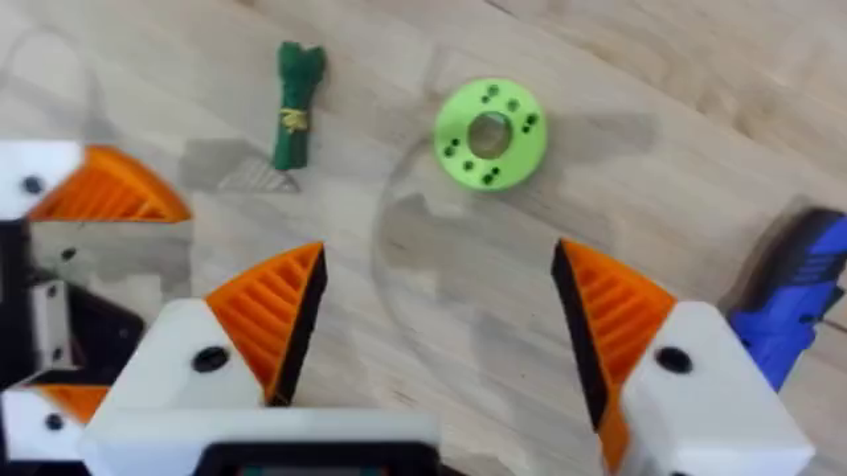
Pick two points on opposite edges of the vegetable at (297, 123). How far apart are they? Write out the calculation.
Real size ~ 9.6 cm
Endpoints: (295, 168), (303, 46)
Size in the image = sqrt((303 - 295)**2 + (168 - 46)**2) = 122 px
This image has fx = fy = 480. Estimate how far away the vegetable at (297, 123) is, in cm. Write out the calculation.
Depth = focal length * real size / size in the image = 480 * 9.6 / 122 = 37.8 cm
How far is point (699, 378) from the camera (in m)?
0.125
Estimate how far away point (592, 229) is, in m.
0.411
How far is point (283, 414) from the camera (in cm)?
11.7
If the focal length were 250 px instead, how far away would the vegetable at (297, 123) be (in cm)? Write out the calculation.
Depth = focal length * real size / size in the image = 250 * 9.6 / 122 = 19.7 cm
